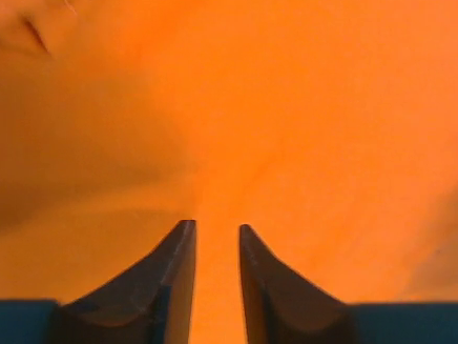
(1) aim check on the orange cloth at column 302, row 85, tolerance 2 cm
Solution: No.
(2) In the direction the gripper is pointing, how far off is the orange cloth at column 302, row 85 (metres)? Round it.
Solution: 0.06 m.
